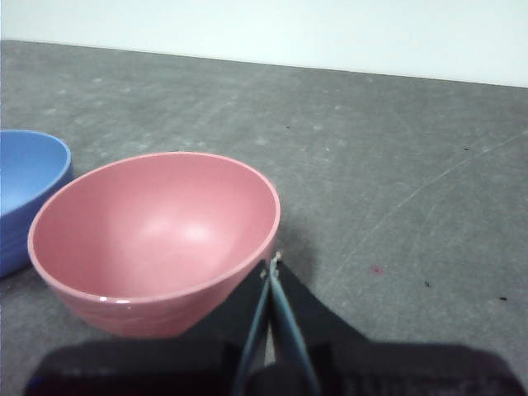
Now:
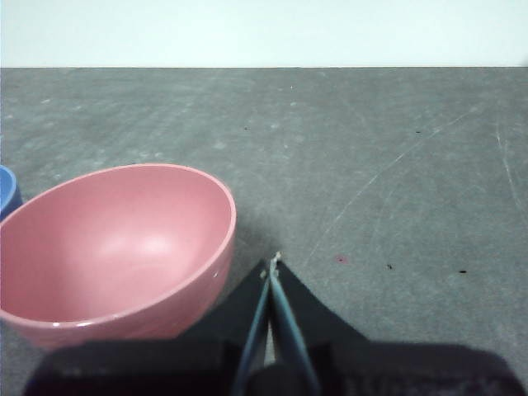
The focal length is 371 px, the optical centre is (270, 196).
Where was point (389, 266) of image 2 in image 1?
[427, 284]
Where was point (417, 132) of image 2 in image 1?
[465, 149]
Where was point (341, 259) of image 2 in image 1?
[376, 270]
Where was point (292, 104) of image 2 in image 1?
[337, 107]
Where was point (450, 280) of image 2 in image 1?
[489, 305]
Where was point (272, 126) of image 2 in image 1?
[315, 128]
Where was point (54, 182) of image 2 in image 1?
[101, 160]
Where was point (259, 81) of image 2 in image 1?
[305, 81]
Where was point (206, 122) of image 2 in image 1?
[250, 117]
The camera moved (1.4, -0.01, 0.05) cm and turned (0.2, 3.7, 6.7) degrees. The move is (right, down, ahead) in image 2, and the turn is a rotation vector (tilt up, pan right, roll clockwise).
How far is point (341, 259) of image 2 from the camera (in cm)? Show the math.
Match in image 1: (376, 270)
Lens distortion: small
With the camera's turn undone = (376, 270) rotated by (-0.2, -3.7, -6.7) degrees = (358, 259)
Disparity in x = 358 - 341 = 17 px
Pixels from centre = 358 - 270 = 88 px
Depth = (focal length * move right - pixels from centre * move ahead) / disparity = (371 * 1.4 - 88 * 0.05) / 17 = (519.4 - 4.4) / 17 = 515 / 17 = 30.3 cm
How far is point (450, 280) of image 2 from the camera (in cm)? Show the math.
Match in image 1: (489, 305)
Lens distortion: small
With the camera's turn undone = (489, 305) rotated by (-0.2, -3.7, -6.7) degrees = (469, 278)
Disparity in x = 469 - 450 = 19 px
Pixels from centre = 469 - 270 = 199 px
Depth = (focal length * move right - pixels from centre * move ahead) / disparity = (371 * 1.4 - 199 * 0.05) / 19 = (519.4 - 9.95) / 19 = 509.45 / 19 = 26.8 cm
